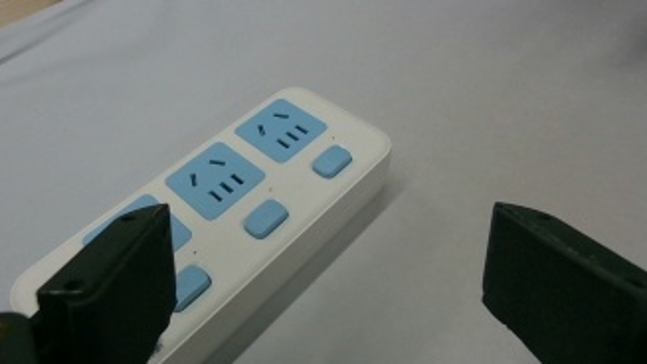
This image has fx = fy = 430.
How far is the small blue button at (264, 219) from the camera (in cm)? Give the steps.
Actual size ≈ 1.8 cm
Edge pixels: (250, 234), (279, 205)
Size in the image = √((279 - 250)² + (234 - 205)²) = 41 px
Depth = focal length × actual size / size in the image = 430 × 1.8 / 41 = 18.9 cm
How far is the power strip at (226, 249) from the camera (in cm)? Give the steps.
Actual size ≈ 7.4 cm
Edge pixels: (158, 177), (270, 295)
Size in the image = √((270 - 158)² + (295 - 177)²) = 163 px
Depth = focal length × actual size / size in the image = 430 × 7.4 / 163 = 19.5 cm
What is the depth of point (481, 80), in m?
0.277
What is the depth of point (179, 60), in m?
0.302
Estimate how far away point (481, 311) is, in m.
0.183
